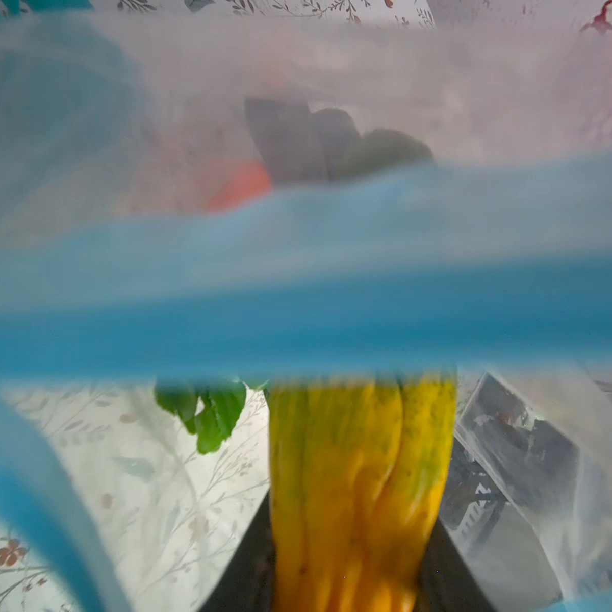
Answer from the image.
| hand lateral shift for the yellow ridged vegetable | right by 0.003m |
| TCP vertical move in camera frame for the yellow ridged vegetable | up |
